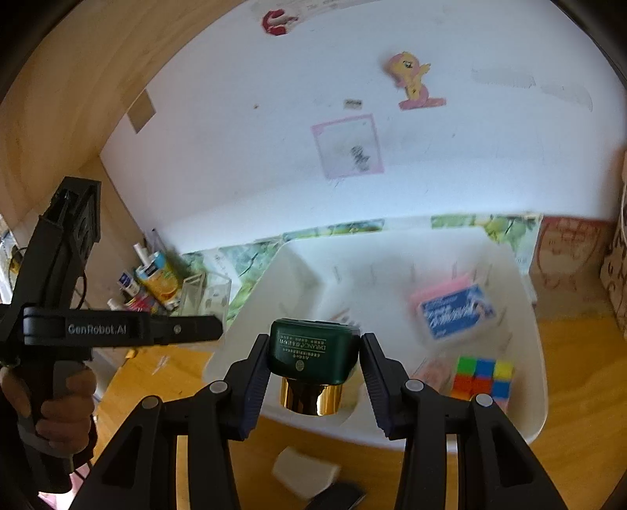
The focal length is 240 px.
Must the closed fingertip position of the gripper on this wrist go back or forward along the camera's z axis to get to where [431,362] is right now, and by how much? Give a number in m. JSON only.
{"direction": "forward", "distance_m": 0.090}

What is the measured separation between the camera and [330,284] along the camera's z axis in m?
0.379

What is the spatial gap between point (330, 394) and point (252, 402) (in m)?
0.035

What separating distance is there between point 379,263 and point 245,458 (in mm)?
304

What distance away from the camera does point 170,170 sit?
33.0 cm

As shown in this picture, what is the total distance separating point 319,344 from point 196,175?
354mm

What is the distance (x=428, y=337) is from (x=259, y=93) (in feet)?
1.088

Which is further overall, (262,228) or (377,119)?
(262,228)

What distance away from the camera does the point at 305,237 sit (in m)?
0.344

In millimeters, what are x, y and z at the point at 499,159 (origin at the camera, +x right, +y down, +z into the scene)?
(193, -124, 179)

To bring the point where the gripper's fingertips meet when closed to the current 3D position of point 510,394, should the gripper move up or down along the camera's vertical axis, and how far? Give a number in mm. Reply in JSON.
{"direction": "down", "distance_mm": 55}

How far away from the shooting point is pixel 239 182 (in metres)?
0.313

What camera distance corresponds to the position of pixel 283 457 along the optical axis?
0.600 feet

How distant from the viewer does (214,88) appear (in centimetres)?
21.6

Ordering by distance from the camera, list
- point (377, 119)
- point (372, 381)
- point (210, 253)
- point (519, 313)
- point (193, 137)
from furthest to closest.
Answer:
point (210, 253) → point (193, 137) → point (377, 119) → point (519, 313) → point (372, 381)

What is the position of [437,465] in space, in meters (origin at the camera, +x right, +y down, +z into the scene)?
(0.029, 0.045, 0.039)

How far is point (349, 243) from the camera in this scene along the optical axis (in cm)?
32.1

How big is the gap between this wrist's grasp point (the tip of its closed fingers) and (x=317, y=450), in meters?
0.157

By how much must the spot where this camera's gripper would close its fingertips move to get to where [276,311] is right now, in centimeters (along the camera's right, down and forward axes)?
(-5.7, 1.0, 20.0)

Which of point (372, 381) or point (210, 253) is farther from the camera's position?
point (210, 253)

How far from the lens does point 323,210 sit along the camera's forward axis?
0.305 m

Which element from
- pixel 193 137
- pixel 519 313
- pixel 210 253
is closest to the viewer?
pixel 519 313

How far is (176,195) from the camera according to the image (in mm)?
366

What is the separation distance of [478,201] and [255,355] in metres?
0.272

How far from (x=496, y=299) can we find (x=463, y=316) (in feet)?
0.222

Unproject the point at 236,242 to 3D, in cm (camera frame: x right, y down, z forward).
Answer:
(-13.9, -6.1, 39.9)

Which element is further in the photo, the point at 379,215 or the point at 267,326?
the point at 267,326
